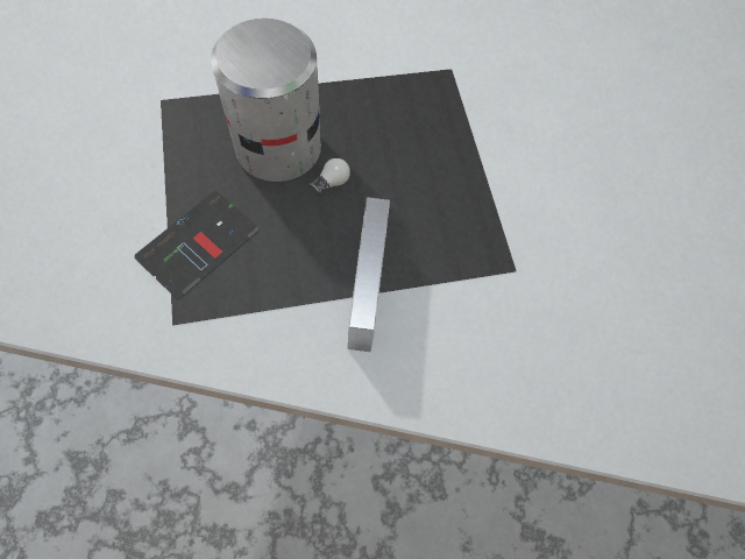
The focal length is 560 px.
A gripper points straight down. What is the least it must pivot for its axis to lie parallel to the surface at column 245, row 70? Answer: 90 degrees
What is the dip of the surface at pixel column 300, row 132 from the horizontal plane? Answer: 90 degrees
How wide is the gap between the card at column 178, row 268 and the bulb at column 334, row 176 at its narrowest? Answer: 5.4 centimeters
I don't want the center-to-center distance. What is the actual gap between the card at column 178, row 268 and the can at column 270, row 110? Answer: 2.9 centimeters
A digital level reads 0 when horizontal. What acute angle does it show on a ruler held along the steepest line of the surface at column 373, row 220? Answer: 0 degrees
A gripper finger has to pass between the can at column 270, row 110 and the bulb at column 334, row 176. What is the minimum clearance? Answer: 1.1 centimeters
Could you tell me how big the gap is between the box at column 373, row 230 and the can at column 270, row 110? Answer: 7.1 centimeters
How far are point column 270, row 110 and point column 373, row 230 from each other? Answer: 11.0 centimeters
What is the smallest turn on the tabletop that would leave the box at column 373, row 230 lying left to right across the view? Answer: 84 degrees
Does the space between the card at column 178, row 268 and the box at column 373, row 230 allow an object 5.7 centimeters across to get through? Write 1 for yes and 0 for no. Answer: 1
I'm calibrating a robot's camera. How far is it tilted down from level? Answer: 66 degrees
